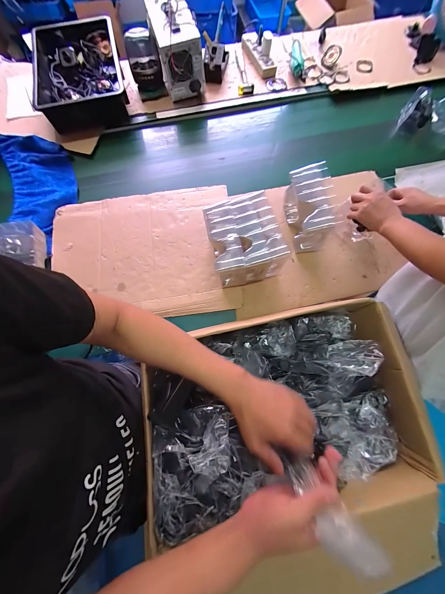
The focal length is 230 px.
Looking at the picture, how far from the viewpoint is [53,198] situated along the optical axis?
0.654 m

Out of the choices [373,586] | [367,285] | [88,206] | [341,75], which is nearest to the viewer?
[373,586]

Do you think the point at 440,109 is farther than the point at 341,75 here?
No

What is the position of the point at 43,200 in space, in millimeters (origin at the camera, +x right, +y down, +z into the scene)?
(-511, -277, 651)

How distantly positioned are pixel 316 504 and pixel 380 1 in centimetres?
219.4

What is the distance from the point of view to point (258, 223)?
51.1 cm

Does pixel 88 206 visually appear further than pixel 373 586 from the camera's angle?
Yes

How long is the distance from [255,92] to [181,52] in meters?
0.247

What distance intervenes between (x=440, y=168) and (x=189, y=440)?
95.5 centimetres

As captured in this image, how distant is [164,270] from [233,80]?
687 mm

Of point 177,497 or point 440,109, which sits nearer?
point 177,497

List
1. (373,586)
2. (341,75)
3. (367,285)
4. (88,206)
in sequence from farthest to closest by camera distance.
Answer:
(341,75), (88,206), (367,285), (373,586)

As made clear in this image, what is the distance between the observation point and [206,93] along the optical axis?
2.428 ft

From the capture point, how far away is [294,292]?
0.612 m

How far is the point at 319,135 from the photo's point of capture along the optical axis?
0.739m

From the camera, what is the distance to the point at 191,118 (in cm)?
75.5

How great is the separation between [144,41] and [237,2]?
3.920 feet

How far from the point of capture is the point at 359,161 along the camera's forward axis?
0.748m

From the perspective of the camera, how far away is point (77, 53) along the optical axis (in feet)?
2.260

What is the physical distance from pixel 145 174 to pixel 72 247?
1.026 ft

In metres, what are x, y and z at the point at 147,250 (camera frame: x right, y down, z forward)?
(-0.209, -0.129, 0.639)

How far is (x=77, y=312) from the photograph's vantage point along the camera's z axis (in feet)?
0.846

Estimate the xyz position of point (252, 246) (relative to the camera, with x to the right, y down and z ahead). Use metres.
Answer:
(0.066, -0.111, 0.500)
